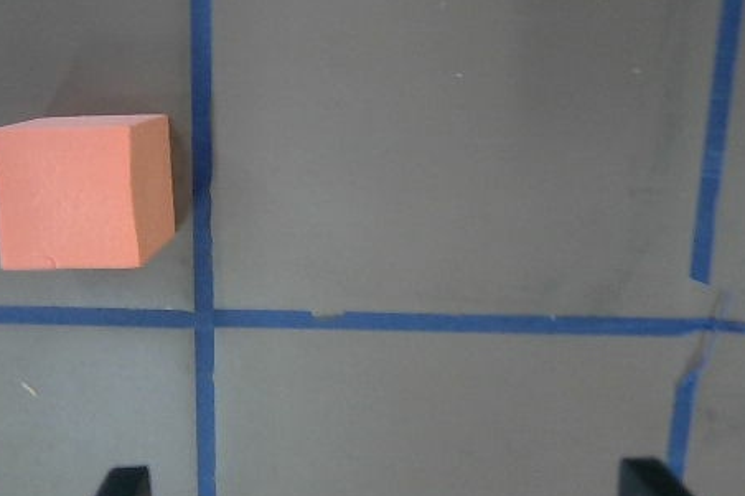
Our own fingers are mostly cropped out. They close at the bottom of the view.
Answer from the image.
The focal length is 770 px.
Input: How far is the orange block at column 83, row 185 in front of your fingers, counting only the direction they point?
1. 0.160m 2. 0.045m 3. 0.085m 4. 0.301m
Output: 1
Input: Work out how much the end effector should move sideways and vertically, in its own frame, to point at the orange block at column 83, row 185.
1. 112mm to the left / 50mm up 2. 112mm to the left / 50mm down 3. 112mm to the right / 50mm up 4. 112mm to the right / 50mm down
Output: 1
